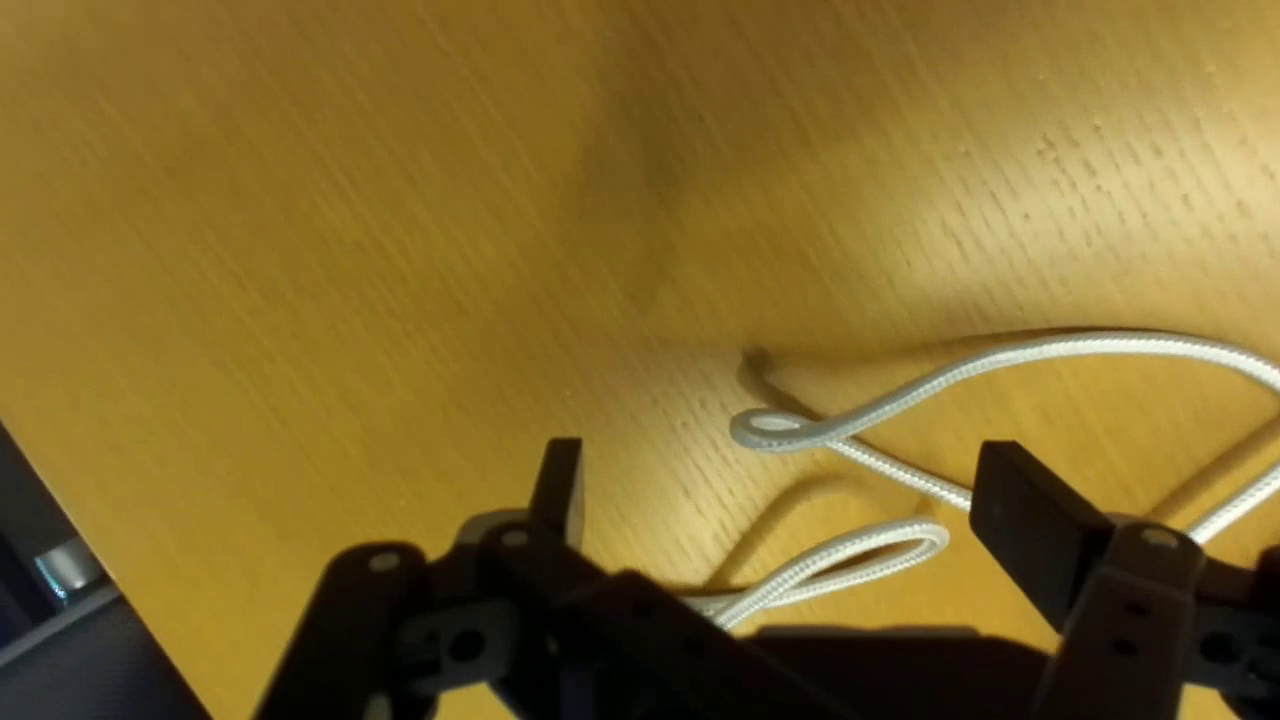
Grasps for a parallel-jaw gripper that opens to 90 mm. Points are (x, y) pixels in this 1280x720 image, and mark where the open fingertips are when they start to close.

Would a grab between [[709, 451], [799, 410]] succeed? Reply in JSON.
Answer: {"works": false, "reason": "finger_hits_object"}

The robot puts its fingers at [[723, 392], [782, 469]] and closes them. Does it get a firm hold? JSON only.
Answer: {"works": true}

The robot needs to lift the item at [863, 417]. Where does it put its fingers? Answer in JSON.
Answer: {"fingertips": [[806, 333], [850, 493]]}

